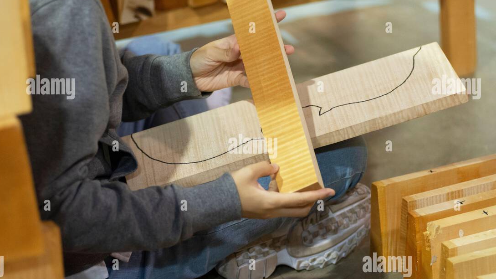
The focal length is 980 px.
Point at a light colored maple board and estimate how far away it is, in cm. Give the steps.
Location: (318, 126)
Edges: (129, 176), (448, 69)
Span in the image = √((448 - 129)² + (176 - 69)²) = 336 px
Real span ≈ 51.6 cm
Distance = focal length × real span / span in the image = 980 × 51.6 / 336 = 150.5 cm
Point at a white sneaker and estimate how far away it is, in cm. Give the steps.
Location: (305, 241)
Edges: (225, 278), (369, 211)
Span in the image = √((369 - 225)² + (278 - 211)²) = 159 px
Real span ≈ 26.2 cm
Distance = focal length × real span / span in the image = 980 × 26.2 / 159 = 161.5 cm
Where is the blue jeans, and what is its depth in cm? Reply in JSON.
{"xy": [204, 245], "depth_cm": 153.5}
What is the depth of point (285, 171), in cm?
137.9
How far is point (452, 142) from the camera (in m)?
1.98
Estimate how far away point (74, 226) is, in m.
1.26
